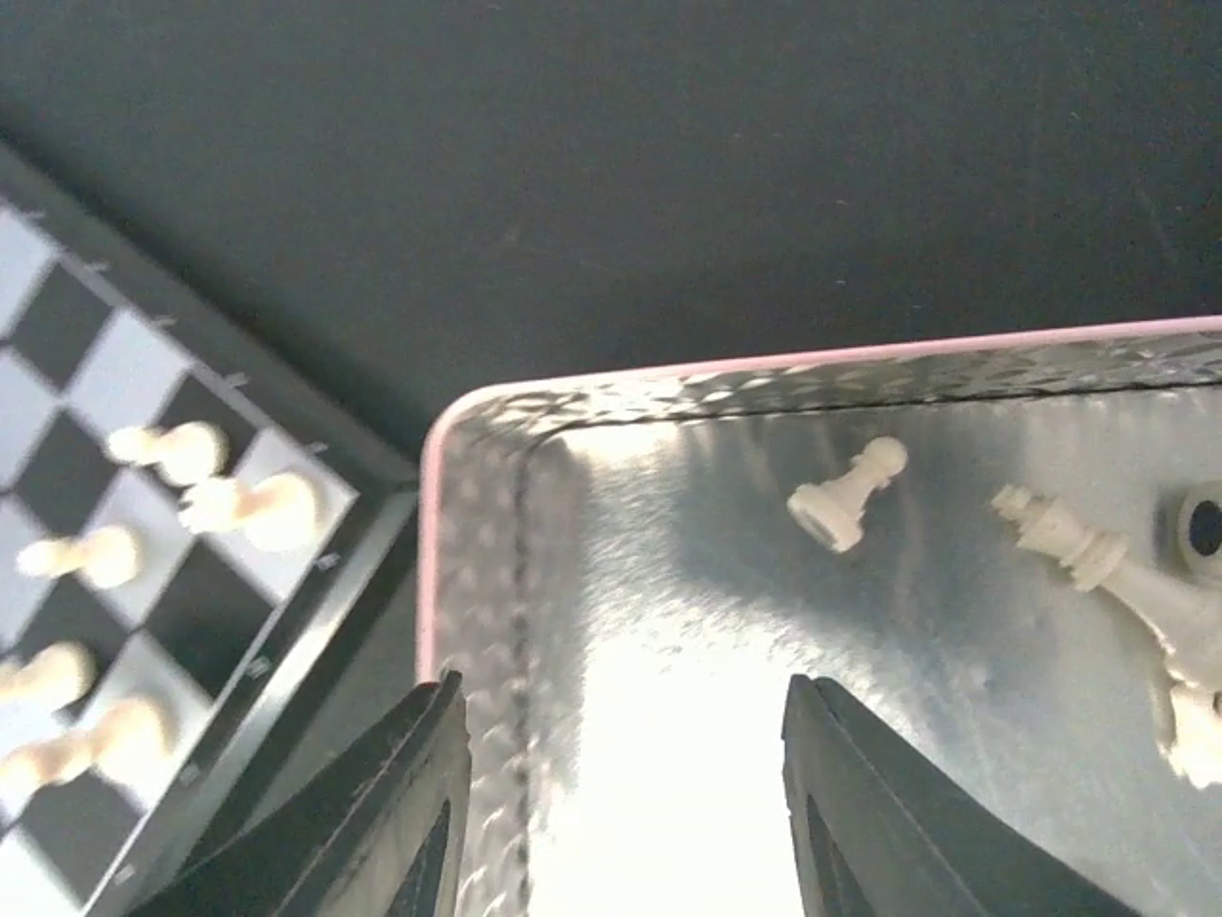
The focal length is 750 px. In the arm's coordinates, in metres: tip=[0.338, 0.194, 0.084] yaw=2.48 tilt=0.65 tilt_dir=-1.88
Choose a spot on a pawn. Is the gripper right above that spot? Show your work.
Pawn: at (829, 507)
Spot straight below the gripper: (707, 660)
Gap right in the image ≈ 0.027 m
Gap up in the image ≈ 0.032 m
Image right, in the arm's axes = (cos(yaw), sin(yaw)) = (cos(2.48), sin(2.48)) = (-0.789, 0.614)
Image up, in the arm's axes = (-sin(yaw), cos(yaw)) = (-0.614, -0.789)
Move = gap right · image right + gap up · image up = 0.027 · (-0.789, 0.614) + 0.032 · (-0.614, -0.789) = (-0.041, -0.009) m
Goal = tip + move = (0.338, 0.194) + (-0.041, -0.009) = (0.297, 0.185) m
Distance to move = √((-0.041)² + (-0.009)²) = 0.042 m
Lined up (within 0.02 m)? 0.042 ≥ 0.02, so no
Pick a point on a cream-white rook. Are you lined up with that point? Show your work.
Cream-white rook: at (273, 511)
Spot straight below the gripper: (707, 660)
Gap right in the image ≈ -0.095 m
Gap up in the image ≈ 0.034 m
Image right, in the arm's axes = (cos(yaw), sin(yaw)) = (cos(2.48), sin(2.48)) = (-0.789, 0.614)
Image up, in the arm's axes = (-sin(yaw), cos(yaw)) = (-0.614, -0.789)
Move = gap right · image right + gap up · image up = -0.095 · (-0.789, 0.614) + 0.034 · (-0.614, -0.789) = (0.054, -0.085) m
Goal = tip + move = (0.338, 0.194) + (0.054, -0.085) = (0.392, 0.109) m
Distance to move = √(0.054² + (-0.085)²) = 0.101 m
Lined up (within 0.02 m)? 0.101 ≥ 0.02, so no
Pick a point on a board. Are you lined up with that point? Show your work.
Board: at (222, 621)
Spot straight below the gripper: (707, 660)
Gap right in the image ≈ -0.117 m
Gap up in the image ≈ 0.007 m
Image right, in the arm's axes = (cos(yaw), sin(yaw)) = (cos(2.48), sin(2.48)) = (-0.789, 0.614)
Image up, in the arm's axes = (-sin(yaw), cos(yaw)) = (-0.614, -0.789)
Move = gap right · image right + gap up · image up = -0.117 · (-0.789, 0.614) + 0.007 · (-0.614, -0.789) = (0.088, -0.077) m
Goal = tip + move = (0.338, 0.194) + (0.088, -0.077) = (0.426, 0.117) m
Distance to move = √(0.088² + (-0.077)²) = 0.117 m
Lined up (within 0.02 m)? 0.117 ≥ 0.02, so no
